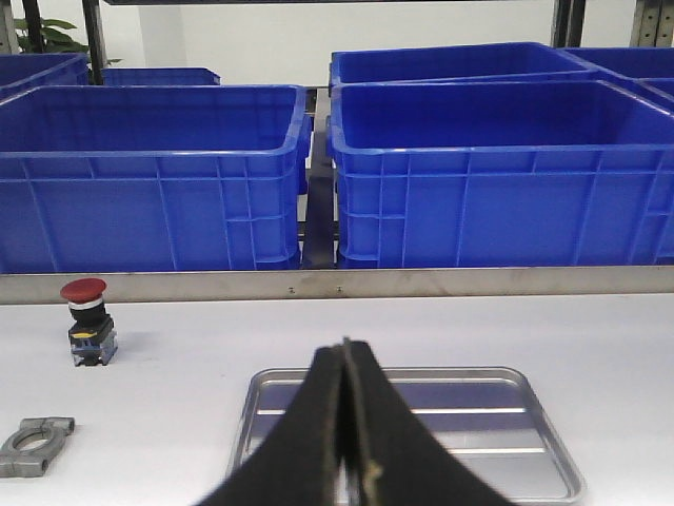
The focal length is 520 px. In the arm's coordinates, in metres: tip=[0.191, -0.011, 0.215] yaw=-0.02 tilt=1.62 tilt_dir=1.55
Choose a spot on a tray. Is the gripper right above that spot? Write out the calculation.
Tray: at (531, 410)
Going straight down, the gripper lands: below the image
Offset right in the image ≈ 0.151 m
Offset up in the image ≈ 0.259 m
Image right, in the arm's axes = (cos(yaw), sin(yaw)) = (cos(-0.02), sin(-0.02)) = (1.000, -0.020)
Image up, in the arm's axes = (-sin(yaw), cos(yaw)) = (0.020, 1.000)
Move = offset right × image right + offset up × image up = 0.151 × (1.000, -0.020) + 0.259 × (0.020, 1.000) = (0.156, 0.256) m
Goal = tip + move = (0.191, -0.011) + (0.156, 0.256) = (0.347, 0.245) m
Distance to move = √(0.156² + 0.256²) = 0.300 m
Lined up (within 0.02 m)? 0.300 ≥ 0.02, so no
